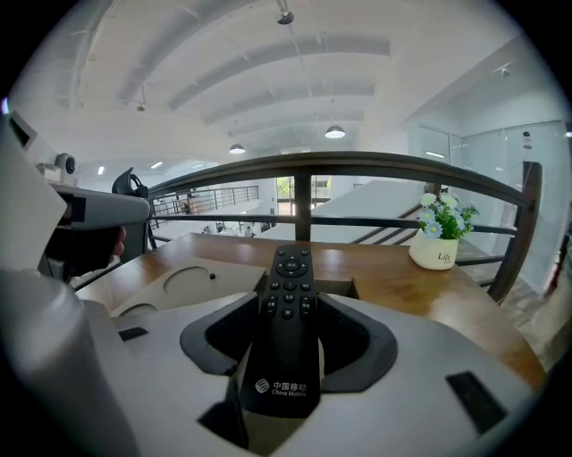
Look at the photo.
Operator: In this picture, how far from the camera is pixel (206, 236) (cm)?
Robot: 54.7 centimetres.
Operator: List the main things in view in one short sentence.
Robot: In view are a black remote control, gripper jaws, a wooden table, a pot of flowers, a dark railing and ceiling lamps.
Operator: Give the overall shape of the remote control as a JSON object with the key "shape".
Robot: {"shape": "long rectangle"}
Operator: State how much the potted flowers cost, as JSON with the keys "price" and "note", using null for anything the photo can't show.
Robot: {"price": null, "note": "The price can't be told from the photo."}
Operator: Please report the distance between the lens and the spot at pixel (335, 287). In cm, please.
Robot: 19.9 centimetres.
